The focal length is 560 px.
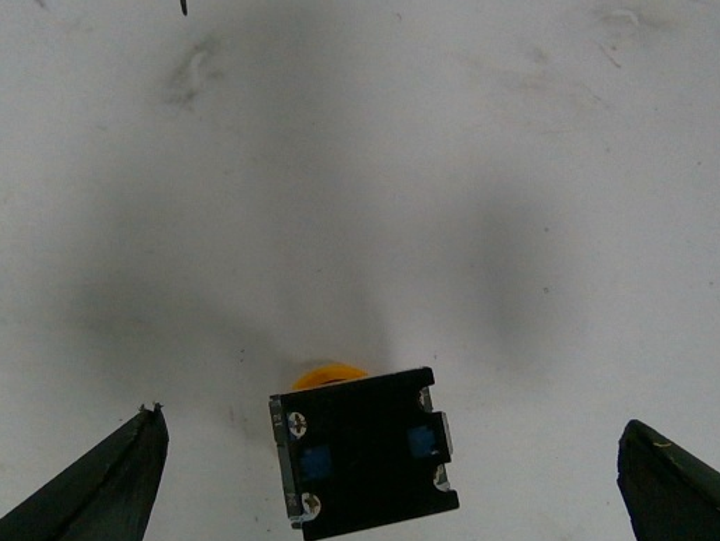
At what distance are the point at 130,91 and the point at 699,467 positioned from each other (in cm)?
19.4

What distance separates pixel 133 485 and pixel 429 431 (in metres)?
0.058

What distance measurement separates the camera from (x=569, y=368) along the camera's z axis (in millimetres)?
196

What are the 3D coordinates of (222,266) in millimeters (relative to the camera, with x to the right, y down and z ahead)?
(-46, -1, 185)

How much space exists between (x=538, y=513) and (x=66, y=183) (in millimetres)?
193

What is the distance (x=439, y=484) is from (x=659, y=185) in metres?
0.161

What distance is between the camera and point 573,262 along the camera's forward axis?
20.4 cm

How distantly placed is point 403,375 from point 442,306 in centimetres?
8.0

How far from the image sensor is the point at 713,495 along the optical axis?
7.9cm

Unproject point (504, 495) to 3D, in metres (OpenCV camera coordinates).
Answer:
(0.048, 0.075, 0.184)

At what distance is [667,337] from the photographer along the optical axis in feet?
0.670

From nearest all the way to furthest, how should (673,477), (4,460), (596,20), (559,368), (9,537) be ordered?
(9,537), (673,477), (4,460), (559,368), (596,20)

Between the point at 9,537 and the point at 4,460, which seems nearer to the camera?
the point at 9,537

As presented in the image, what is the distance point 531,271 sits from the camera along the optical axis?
0.201 m

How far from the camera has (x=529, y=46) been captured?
0.722 ft

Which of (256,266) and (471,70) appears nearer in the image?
(256,266)

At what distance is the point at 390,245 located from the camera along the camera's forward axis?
19.5 cm

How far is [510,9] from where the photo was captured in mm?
222

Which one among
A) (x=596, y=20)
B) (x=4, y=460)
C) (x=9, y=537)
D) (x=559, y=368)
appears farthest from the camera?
(x=596, y=20)

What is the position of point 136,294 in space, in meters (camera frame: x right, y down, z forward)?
(-0.073, 0.008, 0.179)

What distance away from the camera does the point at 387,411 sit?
0.371 feet

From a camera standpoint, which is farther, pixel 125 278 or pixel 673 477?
pixel 125 278

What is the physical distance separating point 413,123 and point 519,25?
6.1 centimetres
